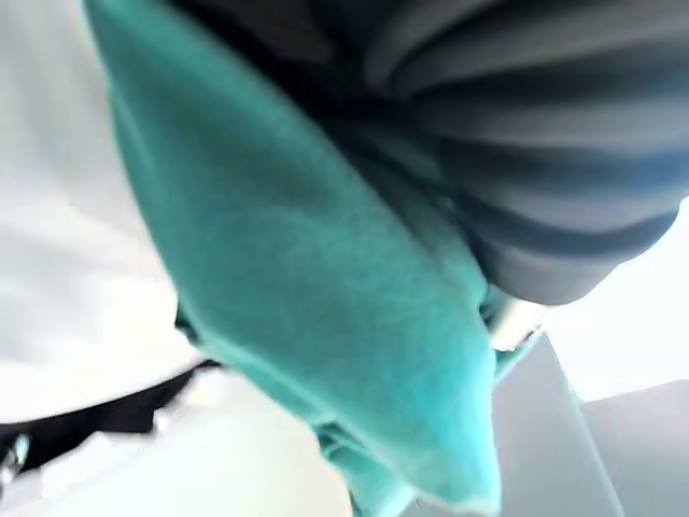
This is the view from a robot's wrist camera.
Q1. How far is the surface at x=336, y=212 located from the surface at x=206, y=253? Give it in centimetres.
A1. 3.8 cm

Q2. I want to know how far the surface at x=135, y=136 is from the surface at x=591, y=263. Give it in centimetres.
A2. 11.9 cm

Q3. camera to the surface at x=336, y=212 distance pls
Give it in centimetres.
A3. 8.0 cm

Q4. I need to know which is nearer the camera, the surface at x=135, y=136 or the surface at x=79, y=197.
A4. The surface at x=135, y=136

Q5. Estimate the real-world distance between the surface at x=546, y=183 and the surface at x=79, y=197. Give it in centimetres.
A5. 20.5 cm

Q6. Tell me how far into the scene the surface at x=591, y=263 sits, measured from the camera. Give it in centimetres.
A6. 8.0 cm

